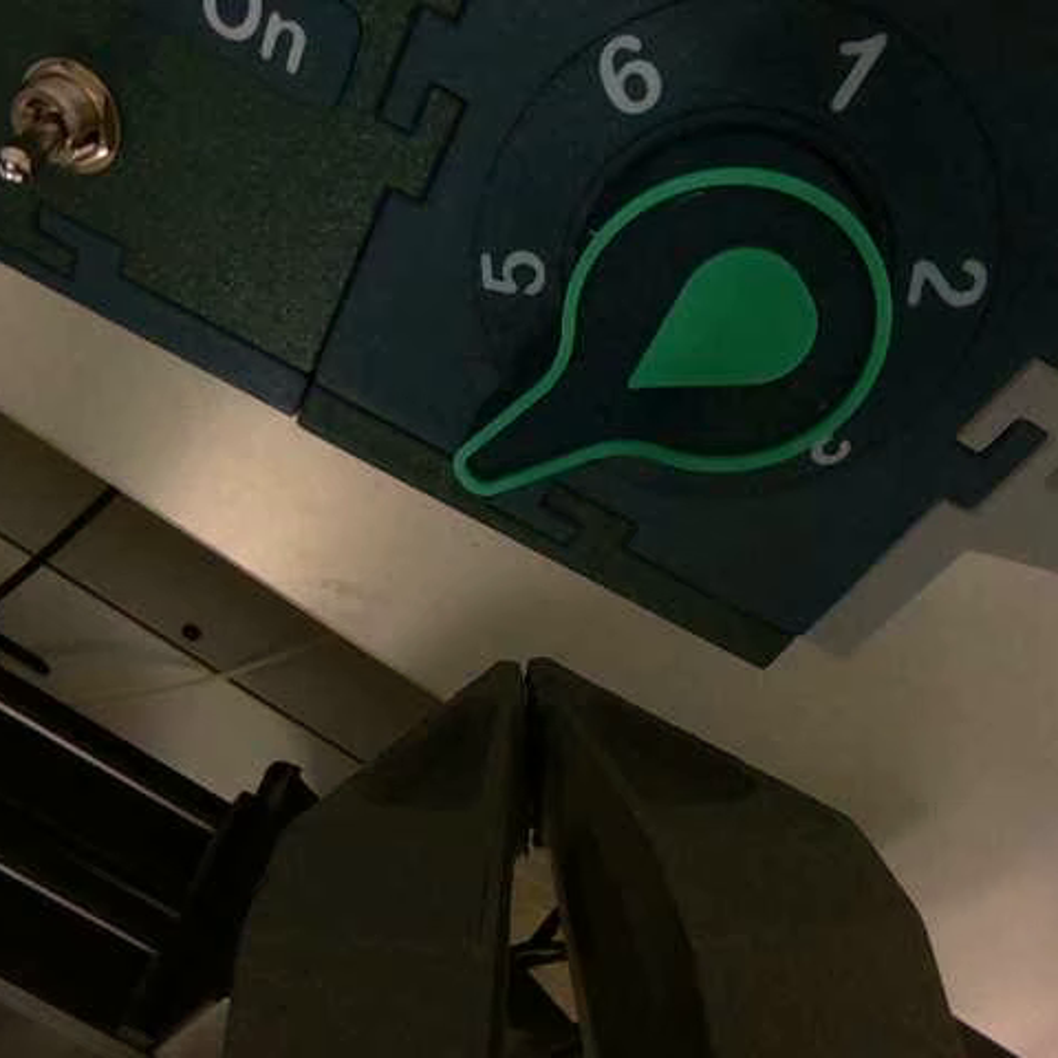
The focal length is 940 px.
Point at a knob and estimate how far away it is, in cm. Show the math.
Position in the image: (695, 336)
Opposite edges: (654, 152), (682, 471)
Span in pixels = √((682 − 654)² + (471 − 152)²) = 320 px
Physical span ≈ 4.3 cm
Distance = focal length × physical span ÷ span in pixels = 940 × 4.3 ÷ 320 = 12.6 cm
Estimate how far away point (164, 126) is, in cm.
14.4
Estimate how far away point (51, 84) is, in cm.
14.1
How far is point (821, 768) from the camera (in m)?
0.31
